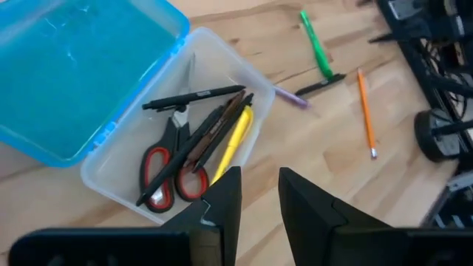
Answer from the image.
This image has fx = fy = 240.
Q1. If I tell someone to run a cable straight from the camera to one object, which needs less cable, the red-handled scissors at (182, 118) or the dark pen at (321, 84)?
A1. the red-handled scissors

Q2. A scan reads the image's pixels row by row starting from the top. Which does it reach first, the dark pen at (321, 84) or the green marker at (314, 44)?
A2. the green marker

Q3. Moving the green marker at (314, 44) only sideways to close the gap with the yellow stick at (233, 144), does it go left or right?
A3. left

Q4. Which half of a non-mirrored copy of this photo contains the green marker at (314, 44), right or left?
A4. right

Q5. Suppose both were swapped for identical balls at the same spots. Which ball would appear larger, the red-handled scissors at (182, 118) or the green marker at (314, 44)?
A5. the red-handled scissors

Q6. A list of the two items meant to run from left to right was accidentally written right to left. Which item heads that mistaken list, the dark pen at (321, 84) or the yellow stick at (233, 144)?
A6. the dark pen

